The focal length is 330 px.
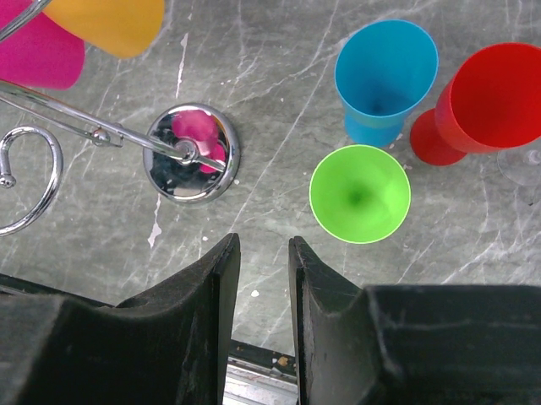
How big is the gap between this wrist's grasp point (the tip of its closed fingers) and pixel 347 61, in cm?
21.7

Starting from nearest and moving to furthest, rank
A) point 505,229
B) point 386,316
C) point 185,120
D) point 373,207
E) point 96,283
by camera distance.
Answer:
1. point 386,316
2. point 373,207
3. point 505,229
4. point 185,120
5. point 96,283

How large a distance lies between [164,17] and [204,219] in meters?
0.315

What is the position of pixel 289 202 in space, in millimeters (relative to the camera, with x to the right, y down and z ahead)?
(17, 4, 457)

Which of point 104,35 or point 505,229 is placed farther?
point 505,229

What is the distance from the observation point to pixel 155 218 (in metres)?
0.498

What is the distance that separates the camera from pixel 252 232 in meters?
0.467

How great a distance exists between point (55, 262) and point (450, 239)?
23.34 inches

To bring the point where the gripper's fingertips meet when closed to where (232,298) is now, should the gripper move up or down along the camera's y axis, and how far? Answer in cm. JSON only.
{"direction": "down", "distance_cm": 2.0}

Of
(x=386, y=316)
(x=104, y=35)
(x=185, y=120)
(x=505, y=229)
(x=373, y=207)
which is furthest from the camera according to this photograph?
(x=185, y=120)

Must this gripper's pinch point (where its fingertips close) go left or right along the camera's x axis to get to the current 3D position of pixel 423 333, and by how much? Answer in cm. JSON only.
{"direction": "right", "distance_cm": 1.7}

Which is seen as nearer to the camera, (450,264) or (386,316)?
(386,316)

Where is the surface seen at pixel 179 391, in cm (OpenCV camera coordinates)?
(-1.9, 3.8, 6.5)

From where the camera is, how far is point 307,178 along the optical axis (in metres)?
0.452

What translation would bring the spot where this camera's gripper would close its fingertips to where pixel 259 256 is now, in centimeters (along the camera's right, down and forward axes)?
(-2.0, 6.2, 31.4)

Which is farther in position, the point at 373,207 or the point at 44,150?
the point at 44,150

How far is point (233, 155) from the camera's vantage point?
45.7 cm

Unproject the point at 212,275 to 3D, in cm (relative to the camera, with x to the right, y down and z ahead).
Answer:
(-1.9, 2.2, 9.7)

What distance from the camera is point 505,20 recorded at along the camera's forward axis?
15.95 inches

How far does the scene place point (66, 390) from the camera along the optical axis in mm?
32

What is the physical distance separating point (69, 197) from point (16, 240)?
129 mm

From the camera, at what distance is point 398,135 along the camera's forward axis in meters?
0.426

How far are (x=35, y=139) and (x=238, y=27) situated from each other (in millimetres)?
383

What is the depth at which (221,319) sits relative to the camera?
9.8 cm

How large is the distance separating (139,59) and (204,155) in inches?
7.85

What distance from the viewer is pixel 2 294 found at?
0.547 m

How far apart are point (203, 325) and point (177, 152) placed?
321 millimetres
